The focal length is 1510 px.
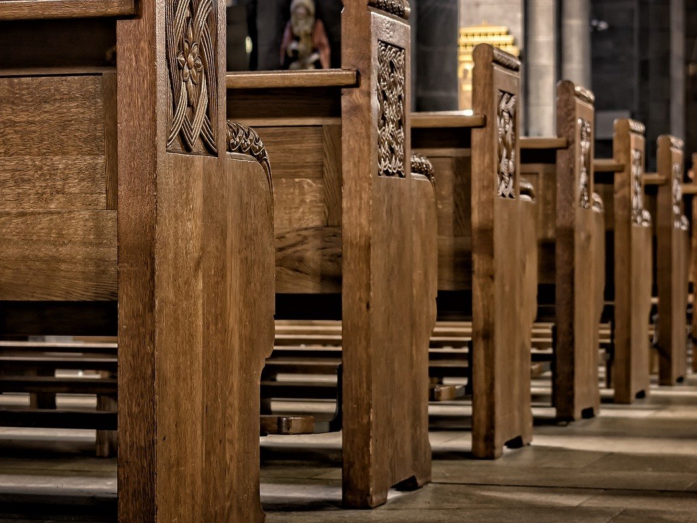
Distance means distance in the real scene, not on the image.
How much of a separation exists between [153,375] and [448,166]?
215cm

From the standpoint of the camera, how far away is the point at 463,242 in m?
4.41

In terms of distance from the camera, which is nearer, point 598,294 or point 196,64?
point 196,64

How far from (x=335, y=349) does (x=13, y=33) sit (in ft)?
8.94

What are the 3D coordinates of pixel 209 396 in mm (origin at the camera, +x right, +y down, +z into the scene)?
(-239, 232, 2602)

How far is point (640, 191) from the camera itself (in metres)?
6.16

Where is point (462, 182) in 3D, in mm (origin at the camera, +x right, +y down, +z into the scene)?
(330, -230, 4381)

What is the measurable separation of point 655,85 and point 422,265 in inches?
588

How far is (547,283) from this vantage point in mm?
5527

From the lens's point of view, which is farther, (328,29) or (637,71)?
(637,71)

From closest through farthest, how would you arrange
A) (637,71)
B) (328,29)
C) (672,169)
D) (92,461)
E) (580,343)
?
(92,461) < (580,343) < (672,169) < (328,29) < (637,71)

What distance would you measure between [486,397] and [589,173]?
1.33 meters

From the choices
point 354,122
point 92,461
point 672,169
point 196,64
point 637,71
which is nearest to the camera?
point 196,64

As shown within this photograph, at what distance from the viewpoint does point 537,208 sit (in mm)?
5445

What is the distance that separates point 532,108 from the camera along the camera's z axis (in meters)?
15.0

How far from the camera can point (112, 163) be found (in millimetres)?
2517

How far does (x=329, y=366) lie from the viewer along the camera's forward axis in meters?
4.10

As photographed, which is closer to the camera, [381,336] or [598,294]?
[381,336]

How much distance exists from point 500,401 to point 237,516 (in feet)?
5.74

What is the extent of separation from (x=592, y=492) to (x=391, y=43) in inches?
45.9

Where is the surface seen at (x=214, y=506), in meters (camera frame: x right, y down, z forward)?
(-0.23, 0.42, 2.63)

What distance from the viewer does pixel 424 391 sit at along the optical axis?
376cm

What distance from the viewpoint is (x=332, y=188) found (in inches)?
135
